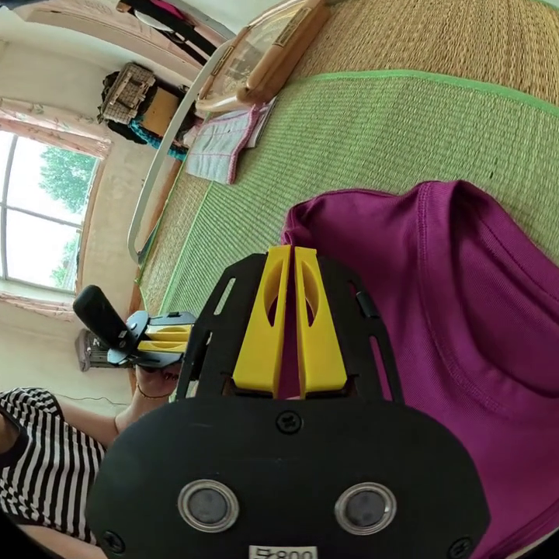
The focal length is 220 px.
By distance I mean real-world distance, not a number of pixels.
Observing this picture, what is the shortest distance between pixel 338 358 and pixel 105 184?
2675 mm

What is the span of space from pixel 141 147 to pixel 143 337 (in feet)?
7.77

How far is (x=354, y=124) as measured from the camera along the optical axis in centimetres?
17.8

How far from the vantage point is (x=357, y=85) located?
0.17 meters

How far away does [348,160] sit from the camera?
181 millimetres

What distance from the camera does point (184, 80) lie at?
98.9 centimetres

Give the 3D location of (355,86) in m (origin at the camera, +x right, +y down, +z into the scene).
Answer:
(0.086, -0.215, 0.175)

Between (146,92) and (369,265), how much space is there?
1.84m

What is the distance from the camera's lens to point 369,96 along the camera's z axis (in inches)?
6.45

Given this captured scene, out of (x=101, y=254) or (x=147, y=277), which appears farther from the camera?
(x=101, y=254)

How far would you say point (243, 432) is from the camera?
4.7cm

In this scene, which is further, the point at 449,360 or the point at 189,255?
the point at 189,255

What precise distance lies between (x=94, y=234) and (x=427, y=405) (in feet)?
9.67

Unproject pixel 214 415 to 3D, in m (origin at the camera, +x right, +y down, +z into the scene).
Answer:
(-0.017, 0.036, 0.050)

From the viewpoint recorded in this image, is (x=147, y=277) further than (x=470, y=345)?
Yes

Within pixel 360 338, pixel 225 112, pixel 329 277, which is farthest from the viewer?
pixel 225 112

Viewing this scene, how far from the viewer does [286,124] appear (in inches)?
9.88

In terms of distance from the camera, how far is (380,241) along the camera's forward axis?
0.498 ft

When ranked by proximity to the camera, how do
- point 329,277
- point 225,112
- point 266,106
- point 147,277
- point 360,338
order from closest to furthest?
point 360,338 → point 329,277 → point 266,106 → point 225,112 → point 147,277

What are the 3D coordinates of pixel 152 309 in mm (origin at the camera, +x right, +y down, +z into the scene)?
(-347, 89, 541)

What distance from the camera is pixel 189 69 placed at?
889 mm

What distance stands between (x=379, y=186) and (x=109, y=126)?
7.683 ft

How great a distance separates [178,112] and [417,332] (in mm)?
705
